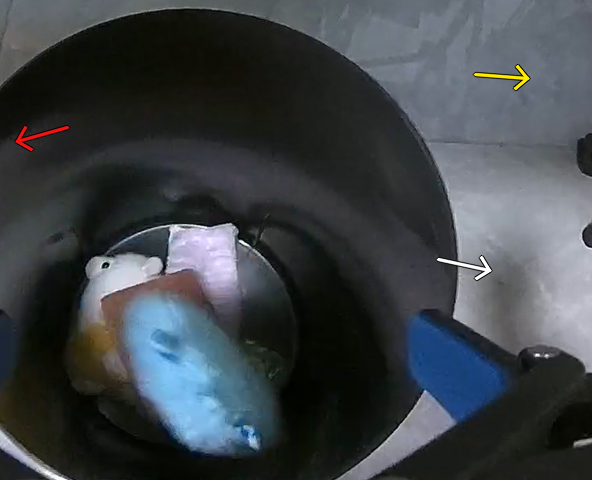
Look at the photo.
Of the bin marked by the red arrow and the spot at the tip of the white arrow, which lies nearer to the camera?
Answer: The nearer one is the bin marked by the red arrow.
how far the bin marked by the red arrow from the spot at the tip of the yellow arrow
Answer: Around 567 mm, point to point.
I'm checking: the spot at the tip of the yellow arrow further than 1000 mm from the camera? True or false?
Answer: false
